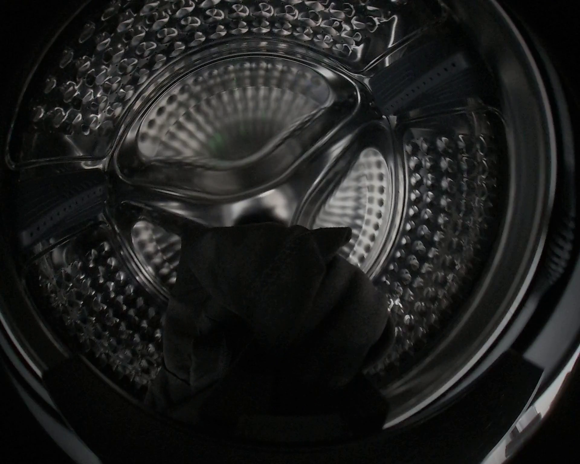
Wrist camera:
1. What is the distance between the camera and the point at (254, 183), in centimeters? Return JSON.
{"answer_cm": 18.3}
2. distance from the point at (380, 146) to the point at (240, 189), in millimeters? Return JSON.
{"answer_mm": 234}
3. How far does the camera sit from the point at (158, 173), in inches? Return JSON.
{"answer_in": 6.4}
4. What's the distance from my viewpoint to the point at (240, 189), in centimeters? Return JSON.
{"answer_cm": 18.2}
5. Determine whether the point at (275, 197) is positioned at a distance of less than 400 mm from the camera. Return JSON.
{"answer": true}
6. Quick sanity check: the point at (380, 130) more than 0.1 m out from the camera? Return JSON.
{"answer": true}
